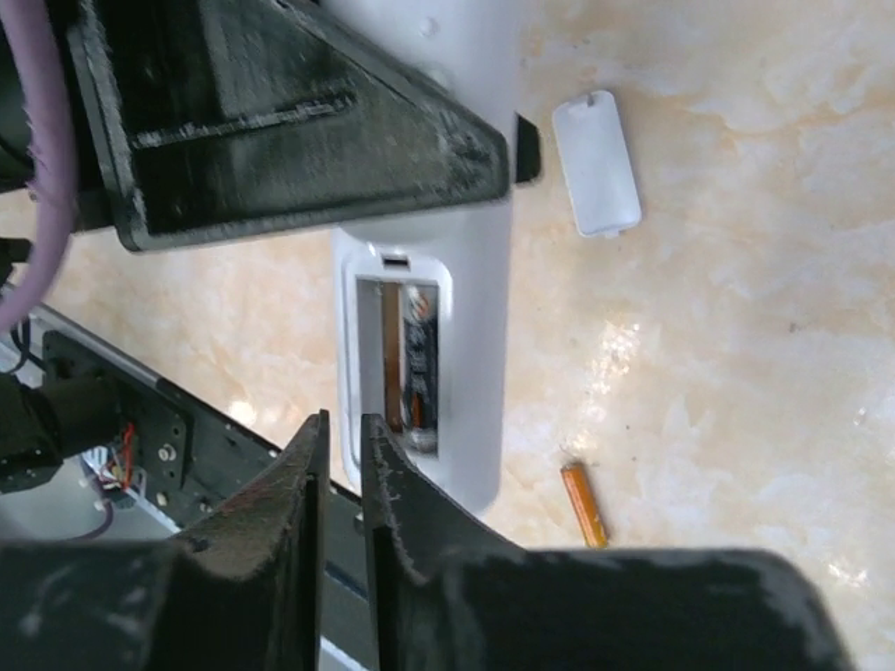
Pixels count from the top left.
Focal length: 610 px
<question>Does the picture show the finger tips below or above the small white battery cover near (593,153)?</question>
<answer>Below.</answer>
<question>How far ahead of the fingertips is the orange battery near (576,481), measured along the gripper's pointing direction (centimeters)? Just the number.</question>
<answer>5.9</answer>
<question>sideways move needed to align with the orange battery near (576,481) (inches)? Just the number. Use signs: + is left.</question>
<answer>-4.4</answer>
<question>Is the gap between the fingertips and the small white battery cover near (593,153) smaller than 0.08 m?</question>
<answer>Nope.</answer>
